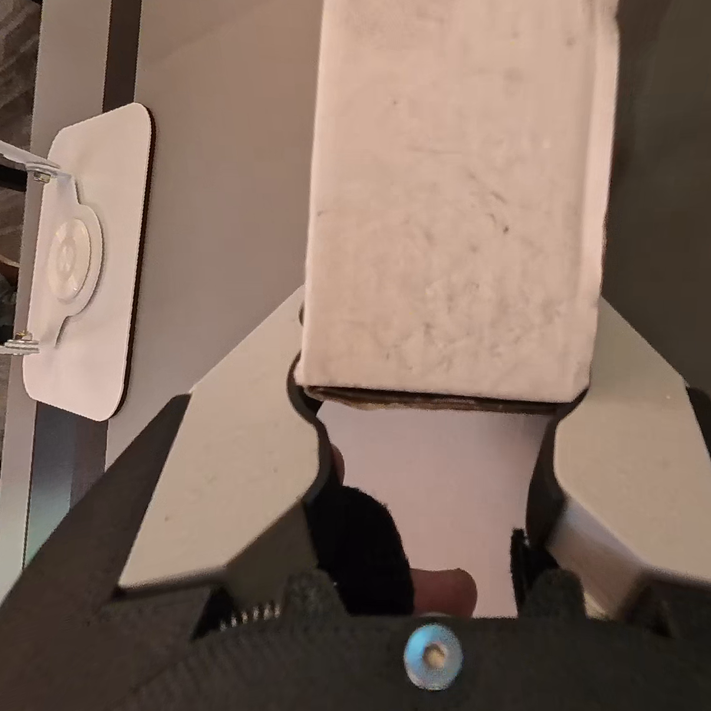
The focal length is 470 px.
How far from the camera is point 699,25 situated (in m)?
0.13

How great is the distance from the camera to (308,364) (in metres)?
0.09

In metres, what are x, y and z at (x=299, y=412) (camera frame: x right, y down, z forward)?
(-0.009, 0.010, 0.089)

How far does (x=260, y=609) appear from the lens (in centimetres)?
7.3

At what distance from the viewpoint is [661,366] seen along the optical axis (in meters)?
0.09

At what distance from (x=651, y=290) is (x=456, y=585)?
0.367 feet

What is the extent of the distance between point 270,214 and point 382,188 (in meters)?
0.20

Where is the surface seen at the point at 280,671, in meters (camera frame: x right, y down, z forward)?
(-0.007, 0.032, 0.052)

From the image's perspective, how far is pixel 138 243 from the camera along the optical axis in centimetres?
35.1

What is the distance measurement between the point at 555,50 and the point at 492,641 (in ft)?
0.29

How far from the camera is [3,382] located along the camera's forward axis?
8.955ft

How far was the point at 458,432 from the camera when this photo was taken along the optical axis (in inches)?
7.44

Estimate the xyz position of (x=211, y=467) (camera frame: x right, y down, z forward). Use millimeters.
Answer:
(-21, 17, 81)

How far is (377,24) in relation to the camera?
8.0cm

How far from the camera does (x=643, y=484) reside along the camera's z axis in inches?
2.60

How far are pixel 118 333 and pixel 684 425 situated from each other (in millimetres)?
360
